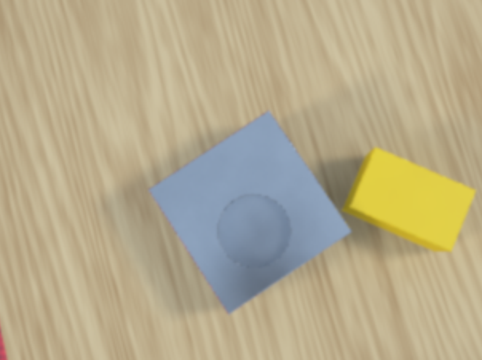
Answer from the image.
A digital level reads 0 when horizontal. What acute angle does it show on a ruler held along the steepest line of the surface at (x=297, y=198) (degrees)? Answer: 0°
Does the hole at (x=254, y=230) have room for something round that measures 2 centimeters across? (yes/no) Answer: yes
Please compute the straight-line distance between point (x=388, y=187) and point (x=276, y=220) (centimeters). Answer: 6 centimeters
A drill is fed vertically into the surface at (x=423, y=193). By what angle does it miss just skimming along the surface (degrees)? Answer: 90°
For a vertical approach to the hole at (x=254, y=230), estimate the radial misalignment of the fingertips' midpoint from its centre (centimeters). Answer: 4 centimeters
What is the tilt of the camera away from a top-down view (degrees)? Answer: 7°
